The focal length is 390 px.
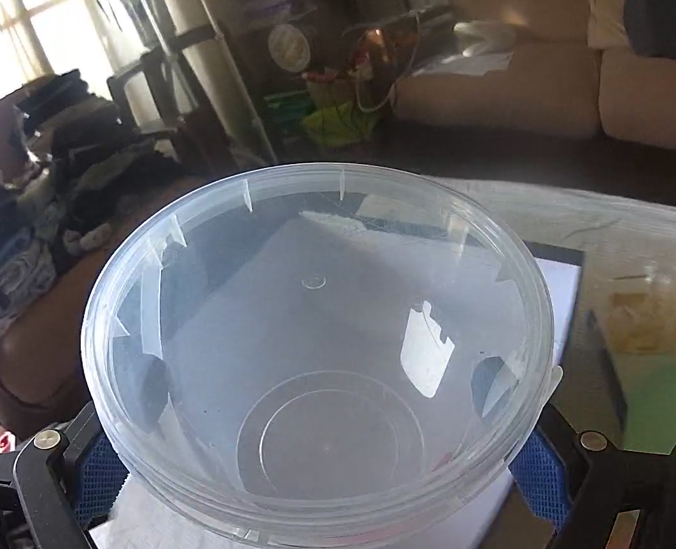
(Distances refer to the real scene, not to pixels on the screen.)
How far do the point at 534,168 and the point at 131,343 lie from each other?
106.6cm

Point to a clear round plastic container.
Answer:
(316, 356)

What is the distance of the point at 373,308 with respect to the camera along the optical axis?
0.148m

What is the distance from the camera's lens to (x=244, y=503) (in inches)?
2.55

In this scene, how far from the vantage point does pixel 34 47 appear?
951 millimetres

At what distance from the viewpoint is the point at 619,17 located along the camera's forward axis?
2.608 ft

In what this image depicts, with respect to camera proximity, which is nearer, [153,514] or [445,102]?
[153,514]

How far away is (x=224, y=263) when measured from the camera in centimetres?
13.1

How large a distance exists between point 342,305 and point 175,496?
9.5 cm

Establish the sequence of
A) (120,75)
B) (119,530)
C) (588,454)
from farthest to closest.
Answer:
(120,75)
(119,530)
(588,454)

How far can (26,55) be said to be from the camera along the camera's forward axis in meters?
0.941

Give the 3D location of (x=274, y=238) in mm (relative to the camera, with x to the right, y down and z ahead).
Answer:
(-23, -13, 139)

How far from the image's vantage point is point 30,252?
70.4cm

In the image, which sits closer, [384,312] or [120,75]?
[384,312]

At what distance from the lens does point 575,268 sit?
27.2cm

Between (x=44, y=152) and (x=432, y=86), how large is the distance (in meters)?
1.083

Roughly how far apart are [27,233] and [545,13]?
171.8 cm

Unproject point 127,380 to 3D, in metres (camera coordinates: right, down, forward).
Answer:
(-0.054, 0.029, 0.089)
